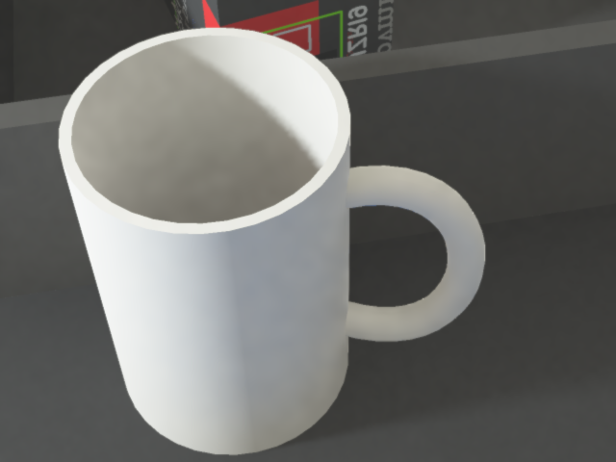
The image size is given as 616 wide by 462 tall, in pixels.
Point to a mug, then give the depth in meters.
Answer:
[257, 283], 0.259 meters

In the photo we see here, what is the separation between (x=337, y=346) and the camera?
1.018 feet

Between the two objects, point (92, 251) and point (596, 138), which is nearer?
point (92, 251)

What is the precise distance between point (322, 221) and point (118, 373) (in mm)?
111

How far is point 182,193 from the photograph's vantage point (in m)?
0.327

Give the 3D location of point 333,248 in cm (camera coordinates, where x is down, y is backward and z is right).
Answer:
(0.4, -27.4, 0.6)

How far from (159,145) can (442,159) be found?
0.303 ft

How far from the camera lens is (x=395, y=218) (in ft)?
1.190

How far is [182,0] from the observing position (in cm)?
41.0

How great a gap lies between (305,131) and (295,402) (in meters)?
0.077

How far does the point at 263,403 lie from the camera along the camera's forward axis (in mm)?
300

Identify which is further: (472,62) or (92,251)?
(472,62)

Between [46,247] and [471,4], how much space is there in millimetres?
206

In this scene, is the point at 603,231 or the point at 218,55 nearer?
the point at 218,55

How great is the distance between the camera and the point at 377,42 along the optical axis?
0.393m

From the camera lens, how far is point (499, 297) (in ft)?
1.159

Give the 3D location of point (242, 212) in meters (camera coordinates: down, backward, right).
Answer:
(-0.006, -0.338, -0.021)

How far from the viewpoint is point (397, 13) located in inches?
17.41
